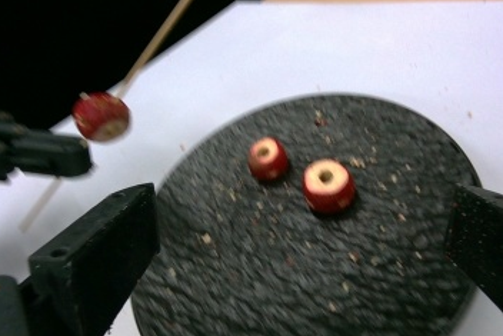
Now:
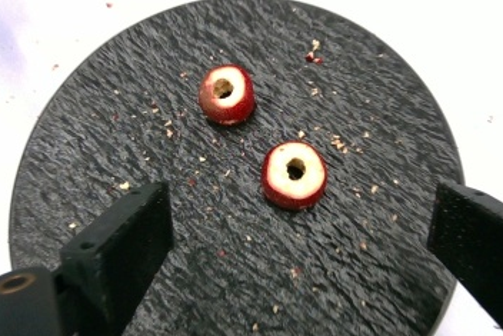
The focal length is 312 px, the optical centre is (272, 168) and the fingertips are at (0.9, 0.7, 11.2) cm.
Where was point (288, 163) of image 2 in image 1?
[318, 174]
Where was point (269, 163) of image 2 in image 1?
[305, 180]
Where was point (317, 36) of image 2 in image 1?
[318, 109]
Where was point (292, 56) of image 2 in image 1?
[306, 127]
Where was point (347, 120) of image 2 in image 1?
[358, 147]
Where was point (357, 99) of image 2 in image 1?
[360, 132]
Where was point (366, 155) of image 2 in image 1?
[381, 164]
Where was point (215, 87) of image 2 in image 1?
[258, 154]
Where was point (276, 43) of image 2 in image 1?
[293, 124]
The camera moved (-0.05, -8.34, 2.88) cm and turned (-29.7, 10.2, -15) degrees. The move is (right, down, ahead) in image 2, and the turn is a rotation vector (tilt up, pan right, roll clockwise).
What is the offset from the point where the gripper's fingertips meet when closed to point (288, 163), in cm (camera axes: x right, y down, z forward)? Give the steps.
In image 1: (318, 174)
Lens distortion: small
With the camera's turn undone = (318, 174) rotated by (29.7, -10.2, 15) degrees = (284, 7)
Parallax in y = 7 − 163 = -156 px
Pixels from centre = 7 − 168 = -161 px
Depth = (focal length × move down − pixels from centre × move ahead) / parallax = (312 × (-8.34) − (-161) × 2.88) / (-156) = (-2602.08 − (-463.68)) / (-156) = -2138.4 / (-156) = 13.7 cm
Right of the camera = (x − centre x) × depth / focal length = (288 − 272) × 13.7 / 312 = 0.7 cm
Down from the camera = (y − centre y) × depth / focal length = (163 − 168) × 13.7 / 312 = -0.2 cm
From the fingertips = (right, down, depth) − fingertips = (0.7, -0.2, 13.7) − (0.9, 0.7, 11.2) = (-0.2, -0.9, 2.5) cm
Would the fingertips close on that exact spot? no
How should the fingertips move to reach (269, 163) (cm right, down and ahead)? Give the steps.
In image 1: (305, 180)
Lens distortion: small
With the camera's turn undone = (305, 180) rotated by (29.7, -10.2, 15) degrees = (268, 9)
Parallax in y = 9 − 163 = -154 px
Pixels from centre = 9 − 168 = -159 px
Depth = (focal length × move down − pixels from centre × move ahead) / parallax = (312 × (-8.34) − (-159) × 2.88) / (-154) = (-2602.08 − (-457.92)) / (-154) = -2144.16 / (-154) = 13.9 cm
Right of the camera = (x − centre x) × depth / focal length = (269 − 272) × 13.9 / 312 = -0.1 cm
Down from the camera = (y − centre y) × depth / focal length = (163 − 168) × 13.9 / 312 = -0.2 cm
From the fingertips = (right, down, depth) − fingertips = (-0.1, -0.2, 13.9) − (0.9, 0.7, 11.2) = (-1.0, -0.9, 2.7) cm
Would the fingertips close on that exact spot? no
